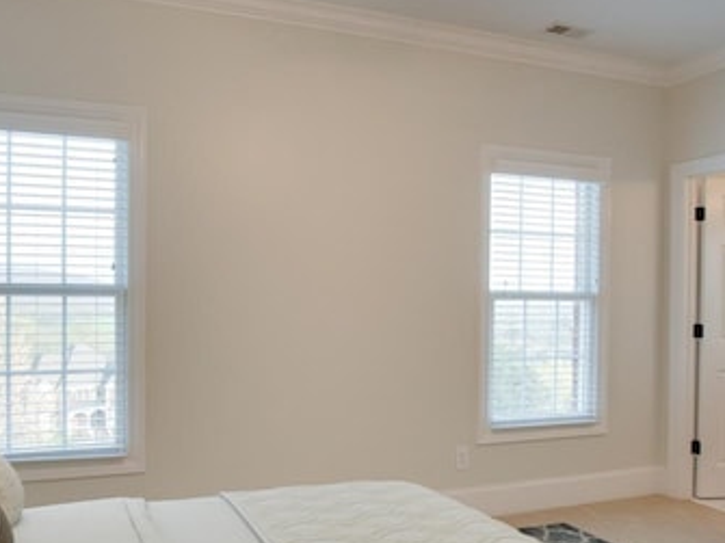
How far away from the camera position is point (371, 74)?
3678 millimetres

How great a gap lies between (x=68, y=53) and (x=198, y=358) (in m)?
1.57

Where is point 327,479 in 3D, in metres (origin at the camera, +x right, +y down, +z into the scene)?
(-0.20, 1.13, 3.49)

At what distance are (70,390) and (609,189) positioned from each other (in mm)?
3461

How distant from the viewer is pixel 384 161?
370 centimetres

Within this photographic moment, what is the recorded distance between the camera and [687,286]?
4475 millimetres

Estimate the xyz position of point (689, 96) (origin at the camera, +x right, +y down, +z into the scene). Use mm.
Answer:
(2089, -1121, 4523)

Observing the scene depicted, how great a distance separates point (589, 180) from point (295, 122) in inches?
78.6

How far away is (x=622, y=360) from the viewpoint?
14.5 ft

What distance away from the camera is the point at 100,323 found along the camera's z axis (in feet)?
9.86

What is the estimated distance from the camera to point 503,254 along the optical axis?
409 centimetres

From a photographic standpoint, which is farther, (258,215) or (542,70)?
(542,70)

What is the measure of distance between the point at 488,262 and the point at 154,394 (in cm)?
208

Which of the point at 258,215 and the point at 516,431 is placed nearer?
the point at 258,215

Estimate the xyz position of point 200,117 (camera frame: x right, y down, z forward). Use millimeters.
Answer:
(-822, -766, 3254)

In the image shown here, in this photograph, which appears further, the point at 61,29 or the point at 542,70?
the point at 542,70

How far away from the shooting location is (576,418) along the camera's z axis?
4260 millimetres

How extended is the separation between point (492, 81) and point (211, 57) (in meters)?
1.70

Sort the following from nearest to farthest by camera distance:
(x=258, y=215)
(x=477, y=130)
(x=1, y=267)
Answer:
(x=1, y=267), (x=258, y=215), (x=477, y=130)

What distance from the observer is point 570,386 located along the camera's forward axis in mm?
4296

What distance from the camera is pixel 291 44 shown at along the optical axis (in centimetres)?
347

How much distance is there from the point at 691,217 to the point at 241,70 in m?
3.04

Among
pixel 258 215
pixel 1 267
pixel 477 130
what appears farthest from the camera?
pixel 477 130
